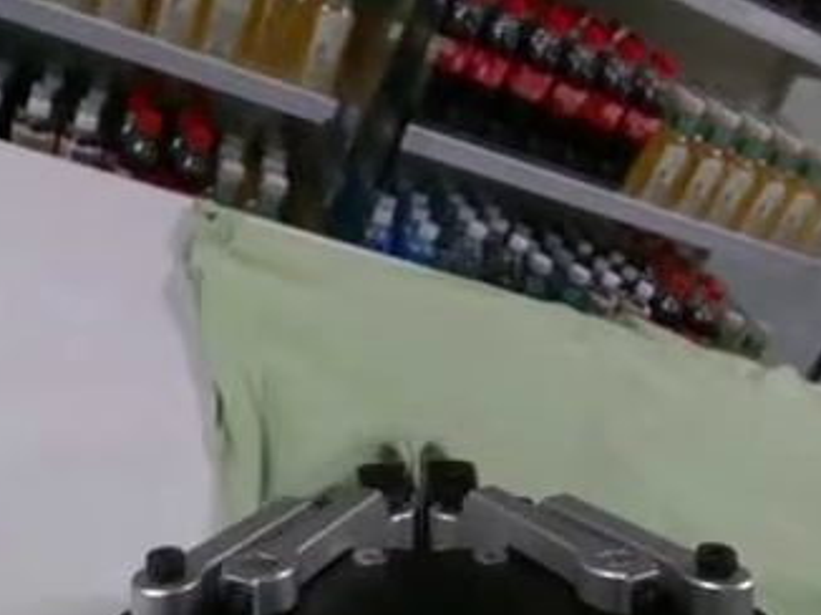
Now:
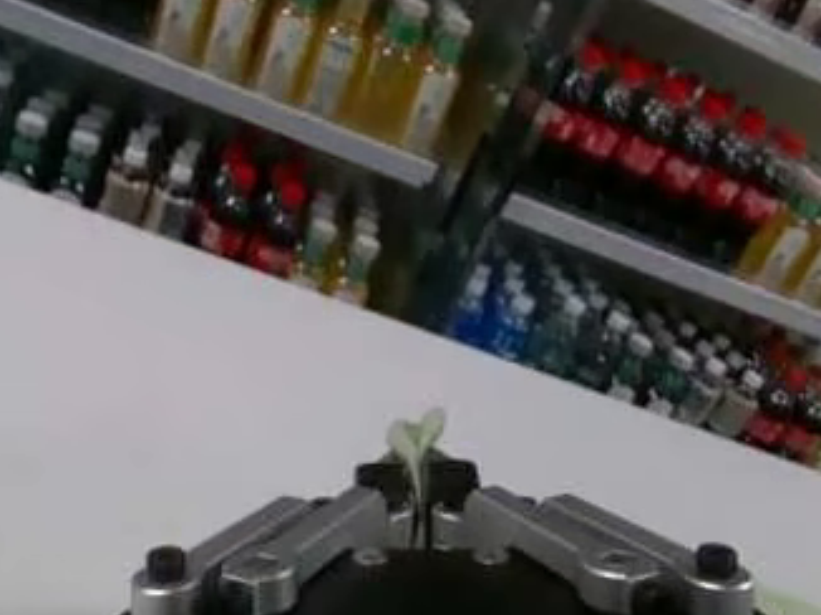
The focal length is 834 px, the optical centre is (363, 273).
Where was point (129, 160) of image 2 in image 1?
[33, 111]
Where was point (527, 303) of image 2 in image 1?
[432, 231]
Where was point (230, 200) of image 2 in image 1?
[138, 146]
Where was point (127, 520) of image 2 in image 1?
[53, 384]
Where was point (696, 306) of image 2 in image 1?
[591, 225]
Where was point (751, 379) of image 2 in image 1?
[644, 289]
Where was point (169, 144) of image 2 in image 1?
[73, 95]
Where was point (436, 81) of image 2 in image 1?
[332, 20]
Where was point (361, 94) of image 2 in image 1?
[259, 35]
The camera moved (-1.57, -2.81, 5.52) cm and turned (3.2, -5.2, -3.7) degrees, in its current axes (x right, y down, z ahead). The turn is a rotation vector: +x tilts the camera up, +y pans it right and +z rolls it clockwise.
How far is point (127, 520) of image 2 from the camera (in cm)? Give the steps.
Same point in image 1: (53, 384)
Lens distortion: small
Without the rotation = (53, 384) rotated by (-3.2, 5.2, 3.7) degrees = (127, 410)
Disparity in y = 410 − 520 = -110 px
Pixels from centre = 410 − 273 = 137 px
Depth = (focal length × move down − pixels from centre × move ahead) ÷ disparity = (834 × (-2.81) − 137 × 5.52) ÷ (-110) = (-2343.54 − 756.24) ÷ (-110) = -3099.78 ÷ (-110) = 28.2 cm
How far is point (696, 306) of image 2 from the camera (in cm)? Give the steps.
Same point in image 1: (591, 225)
Lens distortion: small
Without the rotation = (591, 225) rotated by (-3.2, 5.2, 3.7) degrees = (676, 289)
Disparity in x = 676 − 696 = -20 px
Pixels from centre = 676 − 363 = 313 px
Depth = (focal length × move right − pixels from centre × move ahead) ÷ disparity = (834 × (-1.57) − 313 × 5.52) ÷ (-20) = (-1309.38 − 1727.76) ÷ (-20) = -3037.14 ÷ (-20) = 151.9 cm
